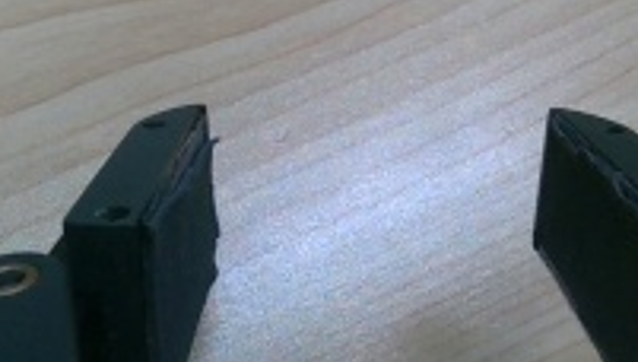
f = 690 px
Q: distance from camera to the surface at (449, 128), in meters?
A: 0.140 m.
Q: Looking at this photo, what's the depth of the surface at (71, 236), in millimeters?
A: 74 mm.
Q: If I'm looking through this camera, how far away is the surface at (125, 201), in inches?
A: 3.0 in.
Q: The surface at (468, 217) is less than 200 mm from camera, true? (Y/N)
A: Y.
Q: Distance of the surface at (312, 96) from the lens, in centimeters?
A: 13.7 cm.
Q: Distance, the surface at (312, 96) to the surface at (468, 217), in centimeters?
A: 3.8 cm.
